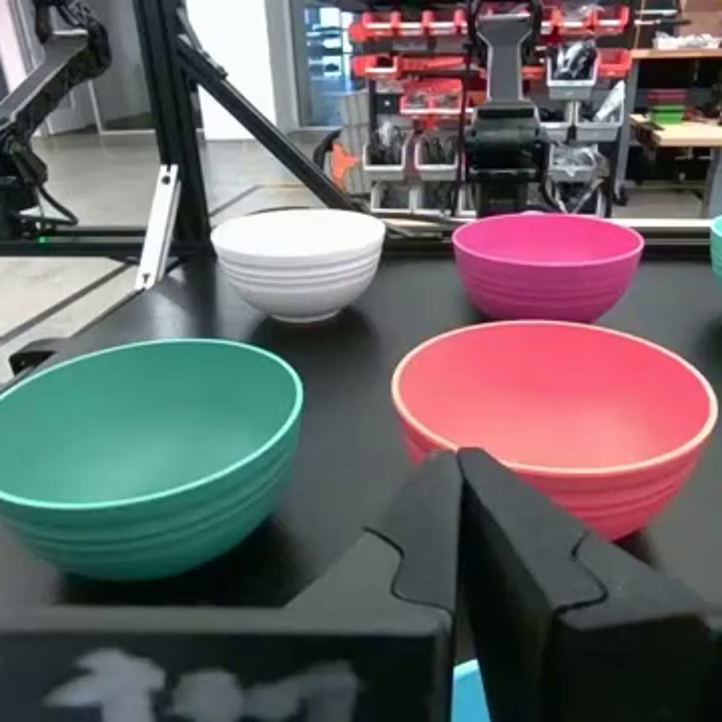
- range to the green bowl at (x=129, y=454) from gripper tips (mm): 292
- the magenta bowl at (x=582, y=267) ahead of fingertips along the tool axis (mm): 354
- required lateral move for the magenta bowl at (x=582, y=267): right
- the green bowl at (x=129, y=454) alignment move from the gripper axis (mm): left 155, down 115
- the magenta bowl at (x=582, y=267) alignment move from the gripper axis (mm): right 122, down 41
